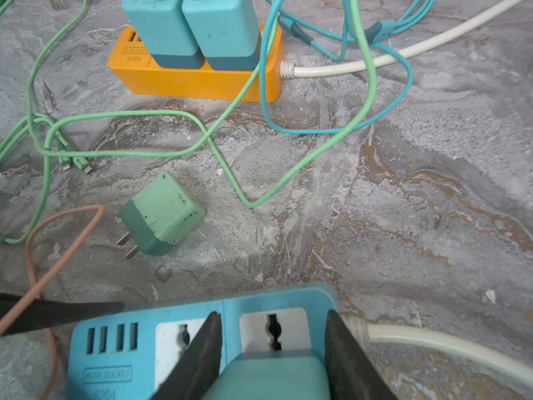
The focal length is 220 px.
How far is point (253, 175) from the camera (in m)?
0.184
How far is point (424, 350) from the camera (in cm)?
13.3
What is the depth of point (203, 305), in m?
0.122
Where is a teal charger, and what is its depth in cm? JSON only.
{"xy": [270, 377], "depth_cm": 7.5}
